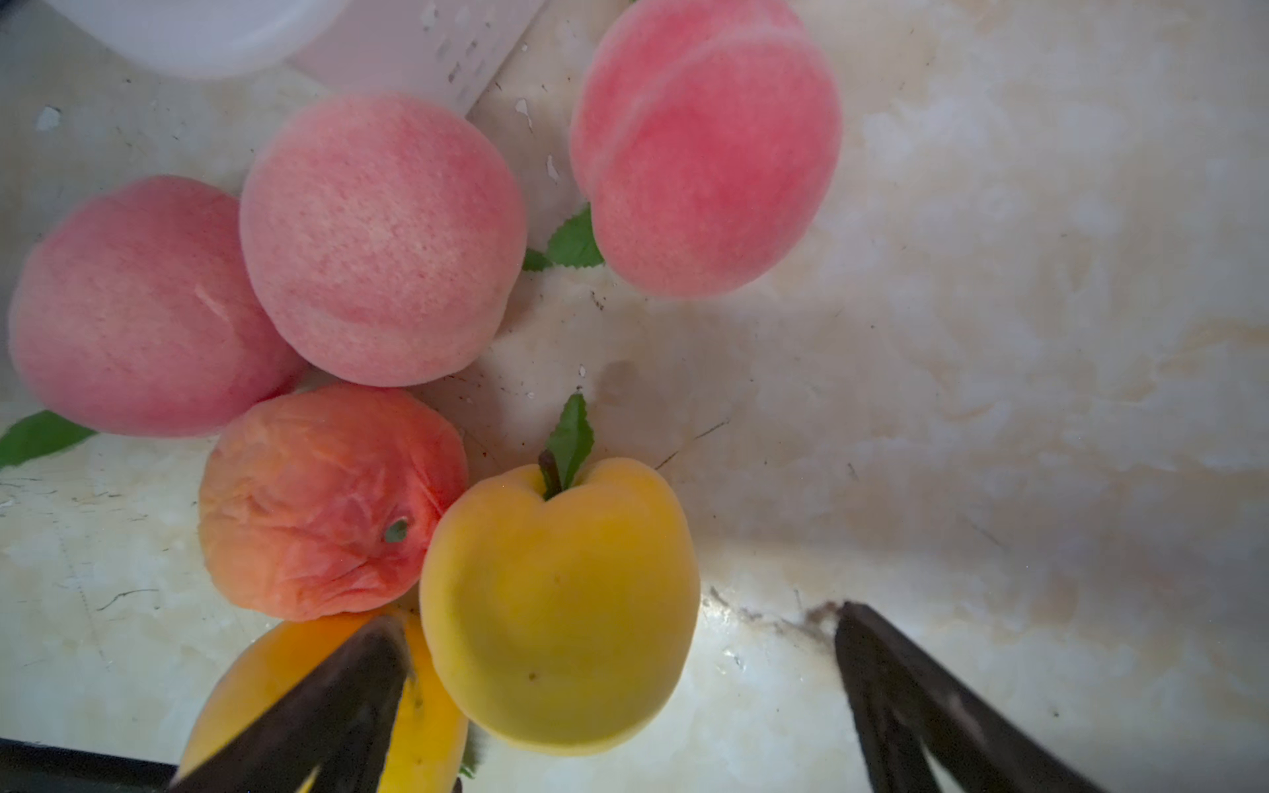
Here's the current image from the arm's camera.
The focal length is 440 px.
the plain yellow peach, width
Answer in cm. A rough figure will do. Tell me briefly. Somewhere near 8 centimetres.
